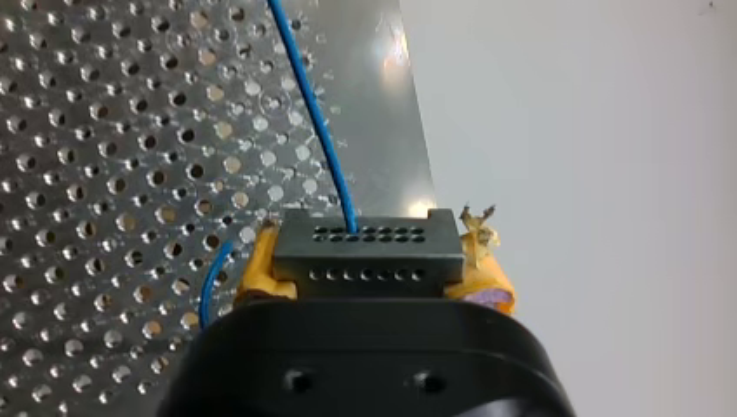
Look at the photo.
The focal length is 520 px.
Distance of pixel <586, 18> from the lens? 36.0 centimetres, roughly.
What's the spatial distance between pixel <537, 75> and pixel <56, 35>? Looks like 28.9 centimetres.
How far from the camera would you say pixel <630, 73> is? Maybe 36.8 centimetres.
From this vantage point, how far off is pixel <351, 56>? Roughly 31.4 centimetres from the viewpoint.
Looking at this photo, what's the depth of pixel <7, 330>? It's about 28.6 centimetres away.
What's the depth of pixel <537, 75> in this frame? I'd estimate 35.4 centimetres.
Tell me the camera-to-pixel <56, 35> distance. Its depth is about 27.8 centimetres.
